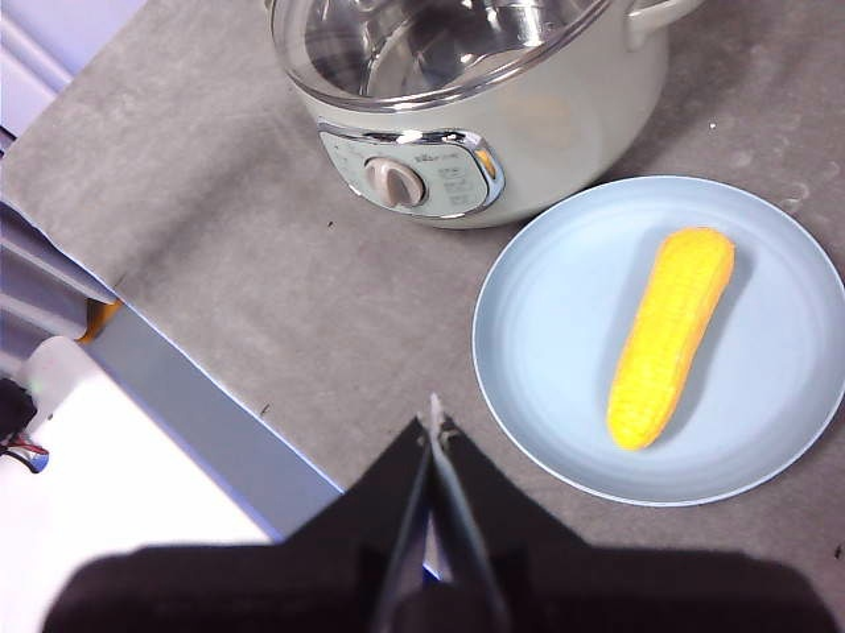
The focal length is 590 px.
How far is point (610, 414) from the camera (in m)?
0.32
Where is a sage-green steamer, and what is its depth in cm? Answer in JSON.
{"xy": [555, 118], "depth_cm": 33.0}
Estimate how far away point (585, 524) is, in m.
0.32
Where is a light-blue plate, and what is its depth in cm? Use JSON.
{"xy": [555, 303], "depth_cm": 38.1}
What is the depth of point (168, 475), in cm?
42.8
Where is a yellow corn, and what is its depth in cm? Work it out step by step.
Position in the image: (671, 334)
Endpoints: (627, 450), (706, 228)
Size in pixels = sqrt((706 - 627)^2 + (450 - 228)^2) = 236 px
Real size: about 13.1 cm
Distance from the camera = focal length * real size / size in pixels = 590 * 13.1 / 236 = 32.8 cm
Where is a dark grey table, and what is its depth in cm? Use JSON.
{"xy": [238, 238], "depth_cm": 50.7}
